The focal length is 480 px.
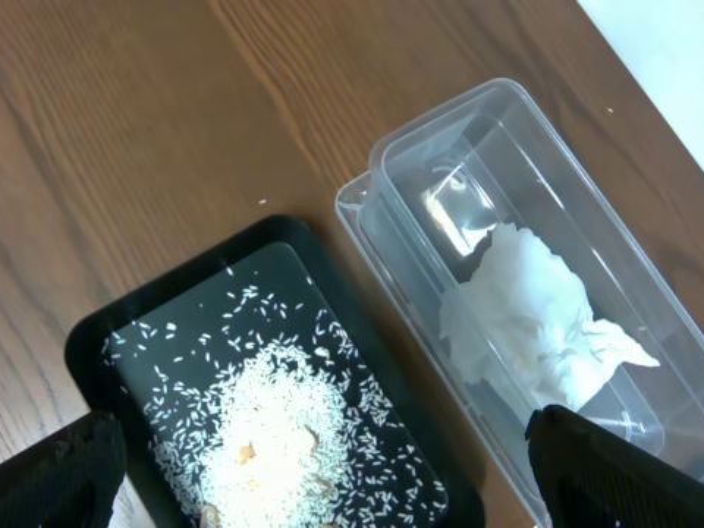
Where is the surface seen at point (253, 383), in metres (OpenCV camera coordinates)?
(-0.076, 0.091, 0.358)

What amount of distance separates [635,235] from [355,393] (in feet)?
1.030

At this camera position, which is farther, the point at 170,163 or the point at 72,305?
the point at 170,163

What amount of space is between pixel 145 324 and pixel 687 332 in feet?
1.289

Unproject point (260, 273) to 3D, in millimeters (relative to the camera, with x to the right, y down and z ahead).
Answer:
(-74, 8, 379)

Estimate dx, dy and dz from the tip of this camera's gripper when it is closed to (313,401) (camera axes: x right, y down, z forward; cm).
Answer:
(-2.4, 7.1, 27.0)

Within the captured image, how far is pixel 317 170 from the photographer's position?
1.359ft

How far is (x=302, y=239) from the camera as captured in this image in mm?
387

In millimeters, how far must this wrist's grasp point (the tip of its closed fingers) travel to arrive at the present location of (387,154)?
254

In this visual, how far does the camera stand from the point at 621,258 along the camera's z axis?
360 millimetres

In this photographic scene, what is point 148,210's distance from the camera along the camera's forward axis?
373 mm

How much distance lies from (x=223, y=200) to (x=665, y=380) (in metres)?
0.371

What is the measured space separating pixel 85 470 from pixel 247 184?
0.335 m

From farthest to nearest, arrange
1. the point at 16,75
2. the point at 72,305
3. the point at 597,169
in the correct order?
1. the point at 597,169
2. the point at 16,75
3. the point at 72,305

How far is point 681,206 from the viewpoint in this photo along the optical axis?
492 millimetres

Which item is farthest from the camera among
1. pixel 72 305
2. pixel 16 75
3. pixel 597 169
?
pixel 597 169

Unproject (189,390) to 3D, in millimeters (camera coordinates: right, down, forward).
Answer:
(-121, 95, 347)

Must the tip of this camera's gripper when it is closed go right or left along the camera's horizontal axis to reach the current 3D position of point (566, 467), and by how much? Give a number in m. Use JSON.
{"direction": "right", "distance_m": 0.042}

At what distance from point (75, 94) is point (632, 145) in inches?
20.76

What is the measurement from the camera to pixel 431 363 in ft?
1.290

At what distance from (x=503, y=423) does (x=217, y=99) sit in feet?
1.181

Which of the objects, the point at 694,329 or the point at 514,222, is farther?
the point at 514,222

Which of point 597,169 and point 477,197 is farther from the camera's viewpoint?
point 597,169

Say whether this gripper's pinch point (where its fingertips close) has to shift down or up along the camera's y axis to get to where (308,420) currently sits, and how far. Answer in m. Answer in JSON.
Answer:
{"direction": "down", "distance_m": 0.085}

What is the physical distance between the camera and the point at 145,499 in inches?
12.53

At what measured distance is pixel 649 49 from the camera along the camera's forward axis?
0.492 meters

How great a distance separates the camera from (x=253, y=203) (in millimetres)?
394
